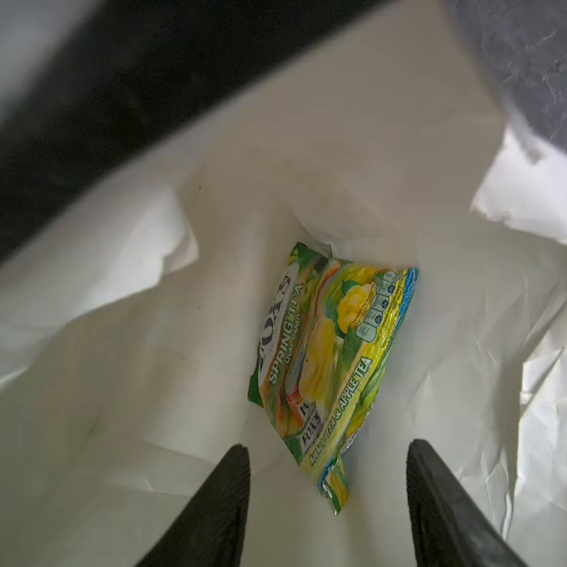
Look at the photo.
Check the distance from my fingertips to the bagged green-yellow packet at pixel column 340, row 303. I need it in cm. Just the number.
10.2

